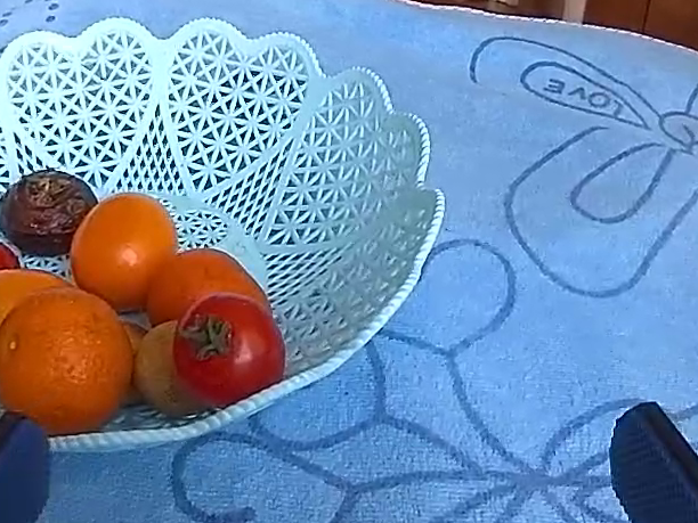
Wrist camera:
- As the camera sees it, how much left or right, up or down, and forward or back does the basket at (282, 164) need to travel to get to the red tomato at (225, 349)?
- Left by 0.00 meters, down by 0.05 meters and back by 0.13 meters.
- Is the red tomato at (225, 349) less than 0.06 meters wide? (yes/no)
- Yes.
